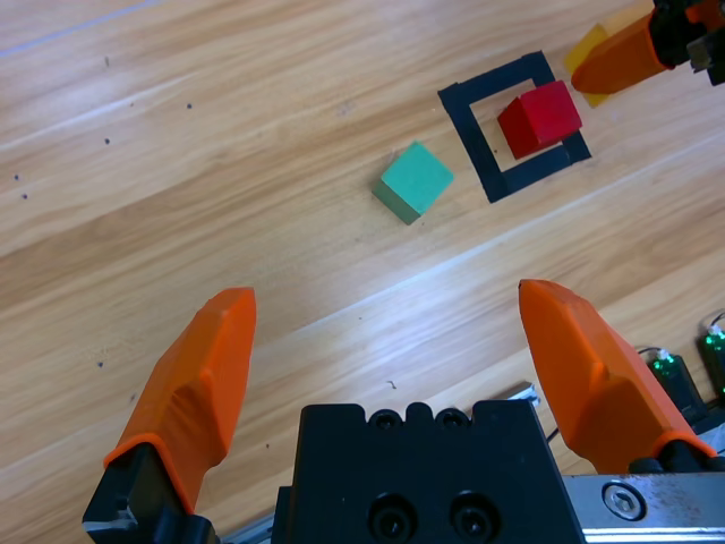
Looking from the camera, where would a wedge on the teal-green cube at column 416, row 178 stop it from drifting sideways into the red cube at column 542, row 118, right or left?
Answer: right
Swinging the camera left or right: which one points it more at the red cube at column 542, row 118?
Answer: right
